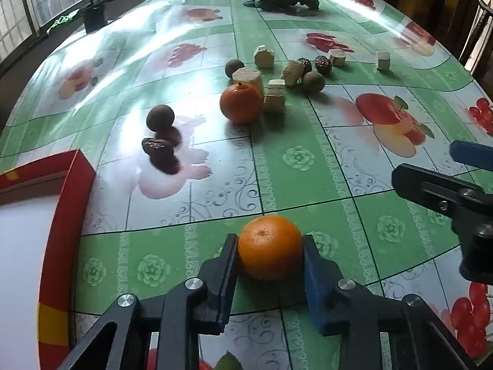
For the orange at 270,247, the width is 3.2 cm.
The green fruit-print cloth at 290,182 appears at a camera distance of 15.6 cm.
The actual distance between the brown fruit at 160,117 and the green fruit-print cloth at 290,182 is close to 12.0 cm.
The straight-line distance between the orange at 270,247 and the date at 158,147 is 11.6 cm.
